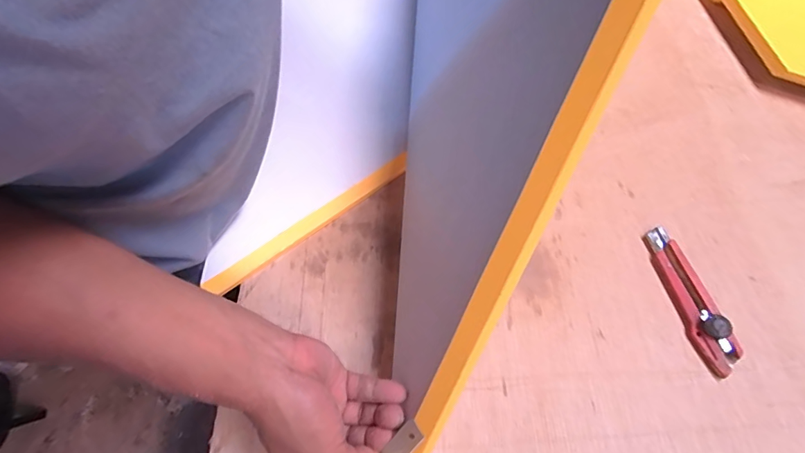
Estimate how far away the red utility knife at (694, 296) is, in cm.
41.0
